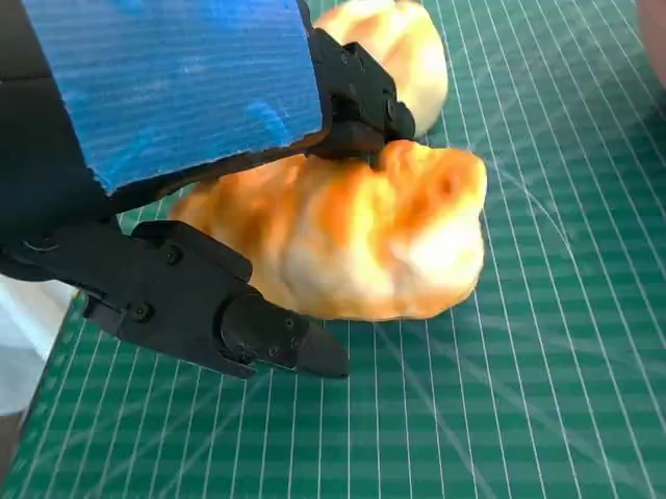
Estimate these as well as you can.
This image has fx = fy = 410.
distance from camera to the spot at (248, 458)?
Answer:
Looks like 137 mm.
distance from camera to the spot at (469, 304)?
Answer:
Looks like 154 mm.
distance from camera to the spot at (390, 50)?
Answer:
Looks like 162 mm.
distance from camera to the spot at (190, 402)?
Answer:
Looks like 150 mm.
distance from camera to the spot at (323, 441)?
Answer:
Looks like 136 mm.
distance from camera to the spot at (50, 430)?
Answer:
Looks like 152 mm.
Please report the distance between the lens and the spot at (610, 456).
Answer:
Around 122 mm.
